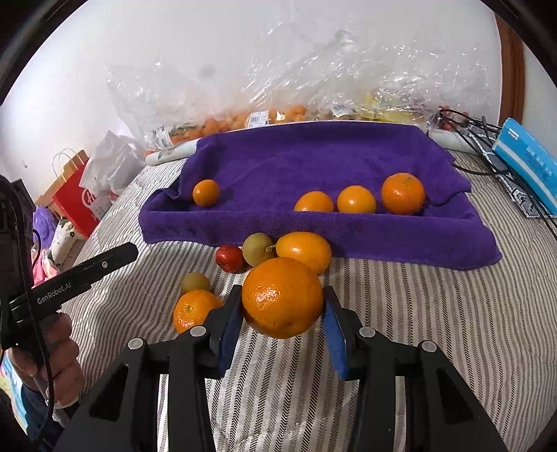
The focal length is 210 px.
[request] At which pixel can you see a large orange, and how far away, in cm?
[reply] (283, 297), 9.4 cm
